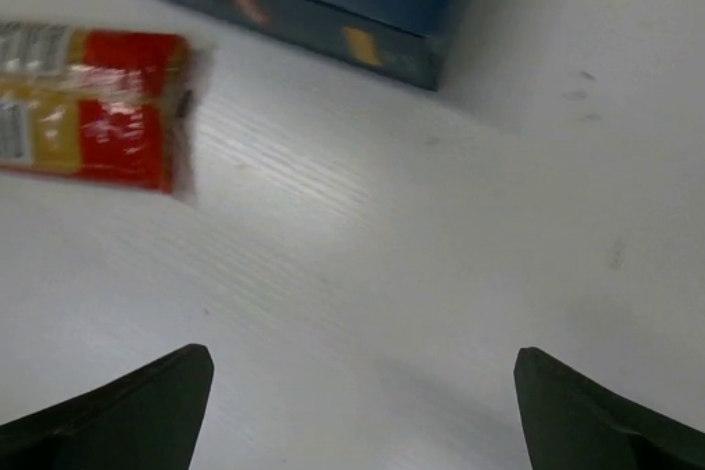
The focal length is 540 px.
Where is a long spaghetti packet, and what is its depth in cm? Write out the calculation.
Position in the image: (60, 100)
Edge pixels: (52, 174), (66, 25)
Size in the image = √((66 - 52)² + (174 - 25)²) = 150 px
Real size ≈ 8.0 cm
Depth = focal length × real size / size in the image = 540 × 8.0 / 150 = 28.8 cm
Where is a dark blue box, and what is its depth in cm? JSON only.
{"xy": [383, 18], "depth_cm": 22.1}
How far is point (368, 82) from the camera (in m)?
0.297
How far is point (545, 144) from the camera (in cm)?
29.0
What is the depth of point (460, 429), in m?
0.302
